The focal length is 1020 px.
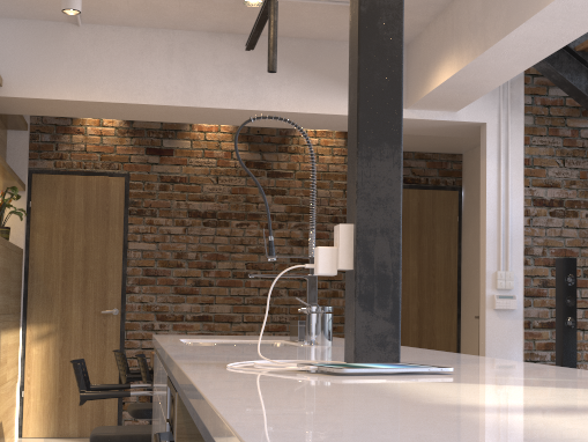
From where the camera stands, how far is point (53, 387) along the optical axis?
8.21 meters

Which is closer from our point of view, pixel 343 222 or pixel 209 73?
pixel 209 73

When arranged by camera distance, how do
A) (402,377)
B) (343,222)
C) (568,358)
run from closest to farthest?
(402,377)
(568,358)
(343,222)

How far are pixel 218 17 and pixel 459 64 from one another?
5.28 feet

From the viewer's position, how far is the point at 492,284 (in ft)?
23.0

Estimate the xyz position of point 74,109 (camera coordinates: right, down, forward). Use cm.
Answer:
(-148, -75, 699)

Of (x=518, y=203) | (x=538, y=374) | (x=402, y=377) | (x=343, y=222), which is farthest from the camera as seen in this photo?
(x=343, y=222)

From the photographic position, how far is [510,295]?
700cm

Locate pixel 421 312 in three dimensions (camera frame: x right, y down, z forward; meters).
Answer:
(1.09, 0.79, 8.72)

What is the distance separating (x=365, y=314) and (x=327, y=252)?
152 millimetres

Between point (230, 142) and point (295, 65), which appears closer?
point (295, 65)

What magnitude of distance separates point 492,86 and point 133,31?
2.37 metres

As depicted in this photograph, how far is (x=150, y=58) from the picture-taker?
679 centimetres

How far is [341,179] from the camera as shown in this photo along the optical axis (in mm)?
8718

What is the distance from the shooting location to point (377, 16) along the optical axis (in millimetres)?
2180

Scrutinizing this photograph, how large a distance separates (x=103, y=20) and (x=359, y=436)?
609 cm

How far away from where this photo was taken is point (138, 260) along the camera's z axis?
27.6 feet

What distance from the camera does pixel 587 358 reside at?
7080mm

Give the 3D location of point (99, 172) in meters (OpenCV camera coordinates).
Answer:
(-1.57, -0.39, 8.42)

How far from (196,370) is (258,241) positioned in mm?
6722

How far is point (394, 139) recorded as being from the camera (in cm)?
216

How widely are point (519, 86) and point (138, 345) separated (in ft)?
12.0

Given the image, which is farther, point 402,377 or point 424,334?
point 424,334
